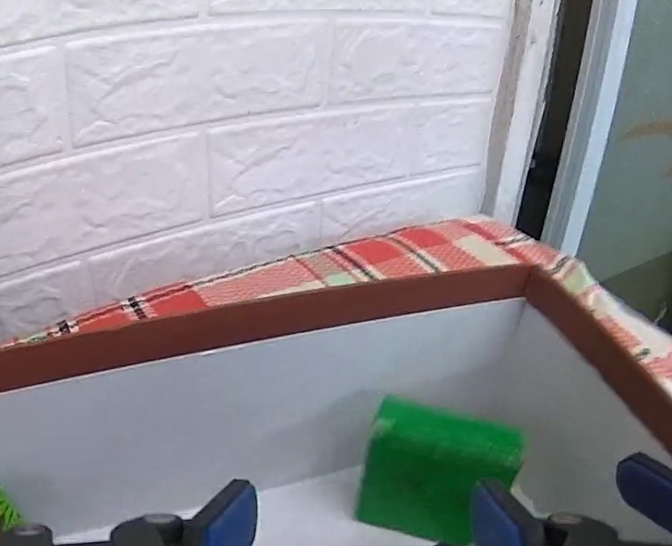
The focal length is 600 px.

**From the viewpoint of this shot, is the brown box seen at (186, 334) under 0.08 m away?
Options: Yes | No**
No

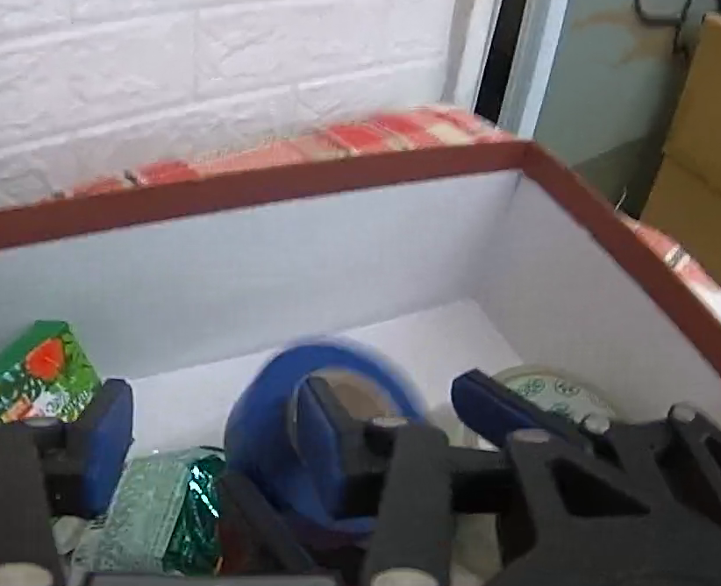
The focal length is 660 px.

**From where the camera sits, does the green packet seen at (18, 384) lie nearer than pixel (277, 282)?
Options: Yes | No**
Yes

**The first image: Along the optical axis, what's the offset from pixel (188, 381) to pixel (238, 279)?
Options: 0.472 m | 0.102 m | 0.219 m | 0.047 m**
0.219 m

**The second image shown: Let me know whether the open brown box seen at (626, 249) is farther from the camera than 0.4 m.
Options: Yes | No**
No

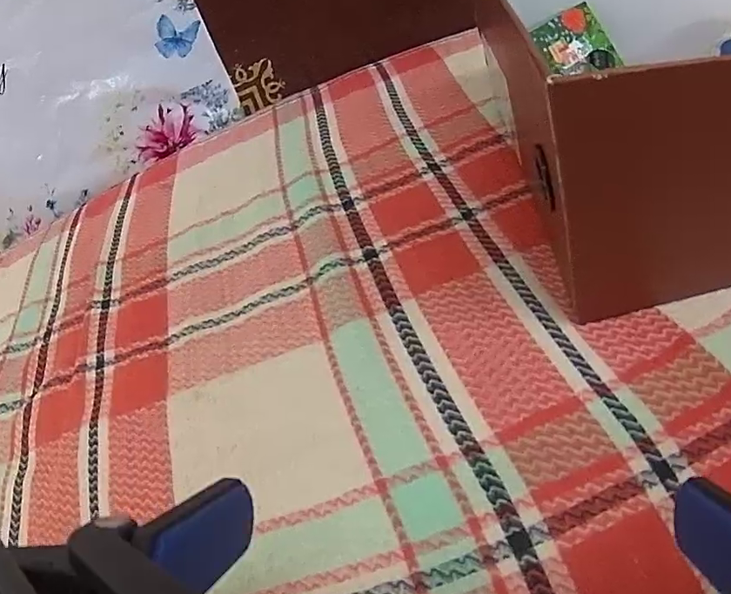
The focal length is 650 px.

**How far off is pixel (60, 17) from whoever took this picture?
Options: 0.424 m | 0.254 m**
0.424 m

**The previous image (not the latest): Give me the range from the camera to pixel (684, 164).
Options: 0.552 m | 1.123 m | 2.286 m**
1.123 m

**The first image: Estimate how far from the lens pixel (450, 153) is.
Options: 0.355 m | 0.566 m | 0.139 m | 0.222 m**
0.566 m

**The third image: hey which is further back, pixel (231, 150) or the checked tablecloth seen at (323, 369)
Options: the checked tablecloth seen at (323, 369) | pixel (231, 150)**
pixel (231, 150)

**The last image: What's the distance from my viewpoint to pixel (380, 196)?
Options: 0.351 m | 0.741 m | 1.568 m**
0.351 m

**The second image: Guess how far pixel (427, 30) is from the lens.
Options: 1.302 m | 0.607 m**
0.607 m

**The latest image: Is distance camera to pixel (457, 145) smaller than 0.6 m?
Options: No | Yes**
Yes

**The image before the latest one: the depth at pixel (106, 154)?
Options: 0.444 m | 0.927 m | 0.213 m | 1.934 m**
0.444 m

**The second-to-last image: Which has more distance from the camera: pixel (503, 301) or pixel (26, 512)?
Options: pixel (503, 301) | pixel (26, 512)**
pixel (503, 301)

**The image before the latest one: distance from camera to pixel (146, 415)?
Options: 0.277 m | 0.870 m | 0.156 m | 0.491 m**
0.277 m

